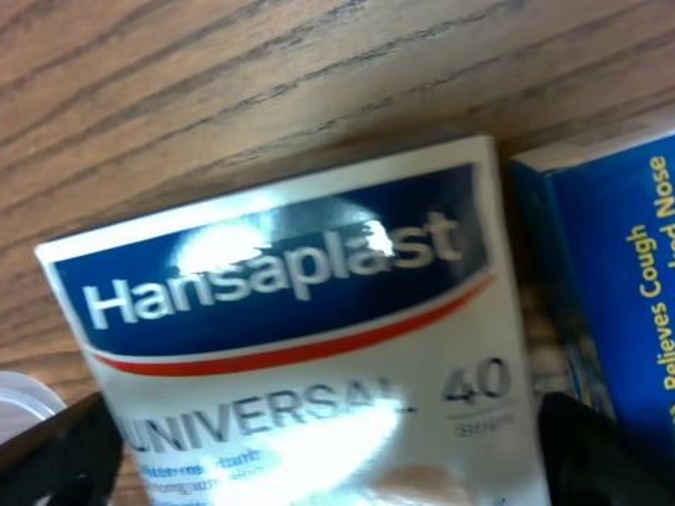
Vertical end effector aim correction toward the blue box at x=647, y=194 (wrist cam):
up
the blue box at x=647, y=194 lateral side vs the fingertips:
right
